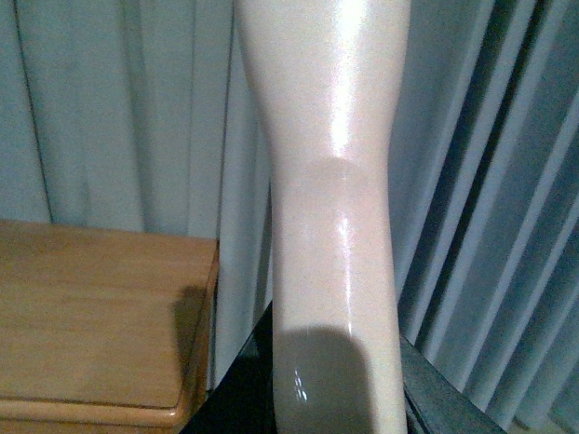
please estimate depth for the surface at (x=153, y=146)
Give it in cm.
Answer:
68.8cm
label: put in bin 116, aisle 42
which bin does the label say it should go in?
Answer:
it should go in bin 116.
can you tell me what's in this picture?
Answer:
a long, smooth, pale pinkish-white object is up close in the middle, with something dark at the bottom, a brown wooden panel on the left and a grayish-blue curtain behind.
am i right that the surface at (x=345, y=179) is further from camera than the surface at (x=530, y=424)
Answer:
No
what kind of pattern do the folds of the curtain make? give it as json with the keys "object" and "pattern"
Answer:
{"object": "curtain", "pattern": "vertical folds"}
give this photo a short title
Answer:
pale object before a curtain
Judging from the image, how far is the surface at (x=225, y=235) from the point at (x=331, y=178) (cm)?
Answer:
63.5cm
